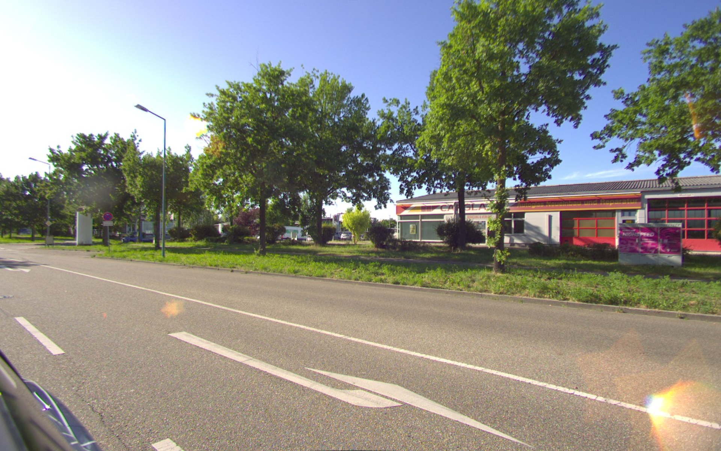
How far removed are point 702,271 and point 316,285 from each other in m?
13.6

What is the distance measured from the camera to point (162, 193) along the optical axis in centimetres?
2679

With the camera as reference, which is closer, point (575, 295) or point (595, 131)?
point (575, 295)

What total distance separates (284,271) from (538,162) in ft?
45.3

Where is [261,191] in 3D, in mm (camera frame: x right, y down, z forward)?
(-4437, -1530, 17742)

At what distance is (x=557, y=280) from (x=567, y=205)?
20822 millimetres

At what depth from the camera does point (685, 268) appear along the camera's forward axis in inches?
539

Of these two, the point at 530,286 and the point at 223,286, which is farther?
the point at 223,286

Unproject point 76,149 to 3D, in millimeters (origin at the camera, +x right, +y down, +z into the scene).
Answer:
(-26650, -6975, 35852)

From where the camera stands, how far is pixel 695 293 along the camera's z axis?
842 cm

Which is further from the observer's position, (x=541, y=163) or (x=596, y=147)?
(x=541, y=163)

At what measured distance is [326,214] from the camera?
18.3 m

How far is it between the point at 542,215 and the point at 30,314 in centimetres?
3024

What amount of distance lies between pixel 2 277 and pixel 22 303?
7.87m

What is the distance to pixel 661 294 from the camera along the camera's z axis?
27.6 ft

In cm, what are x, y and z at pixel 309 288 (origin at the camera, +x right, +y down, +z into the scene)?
(-138, 189, 1134)

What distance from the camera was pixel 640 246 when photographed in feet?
49.3

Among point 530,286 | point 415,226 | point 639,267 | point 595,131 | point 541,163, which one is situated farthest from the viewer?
point 415,226

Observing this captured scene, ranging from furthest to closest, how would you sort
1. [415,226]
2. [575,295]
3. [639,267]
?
[415,226] > [639,267] > [575,295]

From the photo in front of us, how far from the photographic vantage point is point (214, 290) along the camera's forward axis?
10502mm

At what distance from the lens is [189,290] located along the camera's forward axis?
413 inches

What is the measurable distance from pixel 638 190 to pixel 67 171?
43.2 meters

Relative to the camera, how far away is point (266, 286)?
11730 mm
